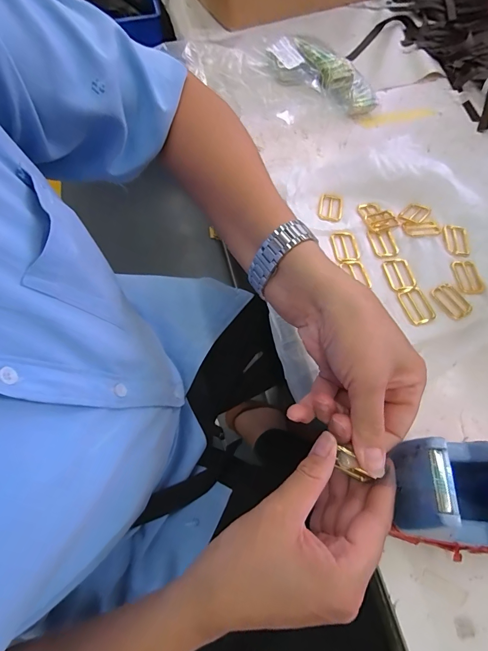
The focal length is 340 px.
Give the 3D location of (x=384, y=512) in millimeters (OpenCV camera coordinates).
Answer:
(95, 126, 231)

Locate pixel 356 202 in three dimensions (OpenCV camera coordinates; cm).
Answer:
(15.6, -17.0, 47.4)

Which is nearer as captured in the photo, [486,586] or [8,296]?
[8,296]

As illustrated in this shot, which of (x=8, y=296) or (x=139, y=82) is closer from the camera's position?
(x=8, y=296)

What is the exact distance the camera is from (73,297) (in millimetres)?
233

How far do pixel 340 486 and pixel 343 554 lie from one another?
0.216ft

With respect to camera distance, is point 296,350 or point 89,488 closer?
point 89,488

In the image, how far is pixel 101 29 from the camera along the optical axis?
249mm

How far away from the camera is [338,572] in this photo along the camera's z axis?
0.658ft

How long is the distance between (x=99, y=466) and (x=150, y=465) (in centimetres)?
7.1

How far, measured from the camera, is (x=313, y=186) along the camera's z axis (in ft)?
1.594

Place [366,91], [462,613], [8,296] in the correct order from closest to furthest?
1. [8,296]
2. [462,613]
3. [366,91]

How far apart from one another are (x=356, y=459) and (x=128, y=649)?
0.652 ft

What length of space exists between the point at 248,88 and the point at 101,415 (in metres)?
0.565

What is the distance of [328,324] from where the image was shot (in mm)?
241

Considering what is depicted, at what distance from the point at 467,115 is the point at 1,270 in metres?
0.707

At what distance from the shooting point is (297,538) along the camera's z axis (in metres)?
0.219

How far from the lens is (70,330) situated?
23.1cm

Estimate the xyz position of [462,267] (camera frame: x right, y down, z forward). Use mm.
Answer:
(263, -70, 413)

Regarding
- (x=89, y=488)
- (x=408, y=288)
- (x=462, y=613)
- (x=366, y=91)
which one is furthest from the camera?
(x=366, y=91)

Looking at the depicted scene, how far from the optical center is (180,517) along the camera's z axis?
35.4 centimetres

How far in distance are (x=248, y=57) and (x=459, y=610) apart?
28.72 inches

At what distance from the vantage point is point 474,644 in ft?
0.843
